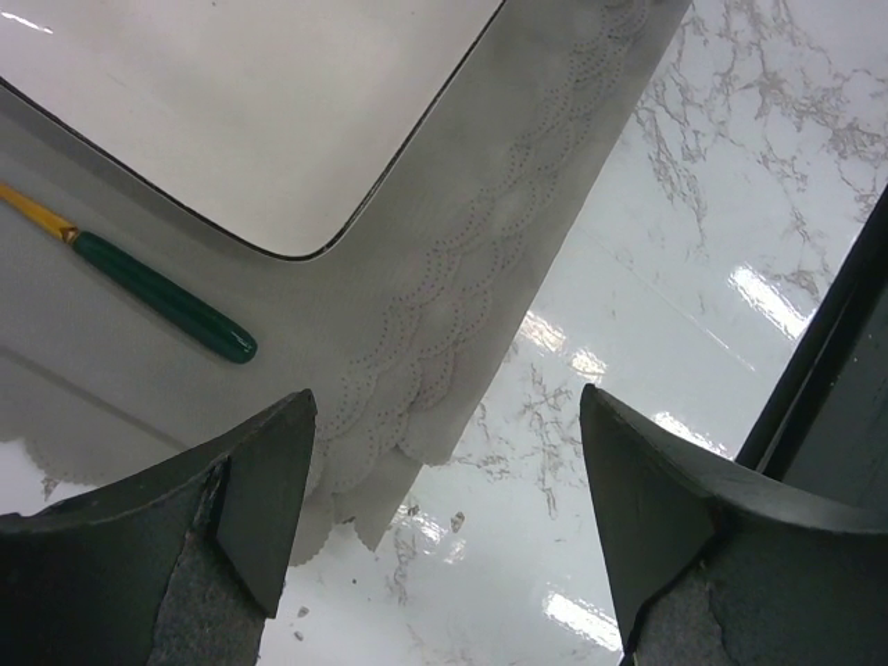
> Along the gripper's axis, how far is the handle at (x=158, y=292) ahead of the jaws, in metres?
0.08 metres
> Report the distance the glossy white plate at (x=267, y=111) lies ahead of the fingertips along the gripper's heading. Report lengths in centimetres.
14 centimetres
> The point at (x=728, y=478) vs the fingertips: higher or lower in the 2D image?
Lower
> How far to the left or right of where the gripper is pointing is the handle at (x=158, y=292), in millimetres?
119 millimetres left
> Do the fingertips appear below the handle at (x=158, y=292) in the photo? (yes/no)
Yes
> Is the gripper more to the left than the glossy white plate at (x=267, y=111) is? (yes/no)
No
